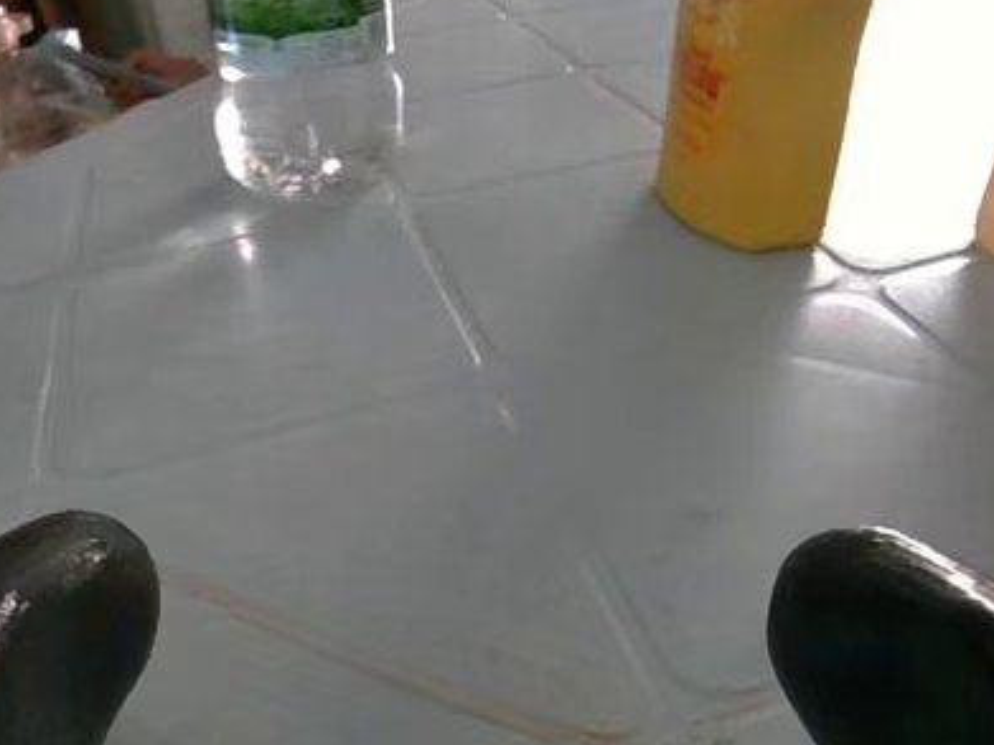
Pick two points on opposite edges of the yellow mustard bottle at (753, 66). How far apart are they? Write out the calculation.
Real size ≈ 5.2 cm
Endpoints: (674, 56), (851, 79)
Apparent size = √((851 - 674)² + (79 - 56)²) = 178 px
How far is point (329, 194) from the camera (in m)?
0.353
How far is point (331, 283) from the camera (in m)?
0.301
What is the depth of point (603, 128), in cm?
39.3
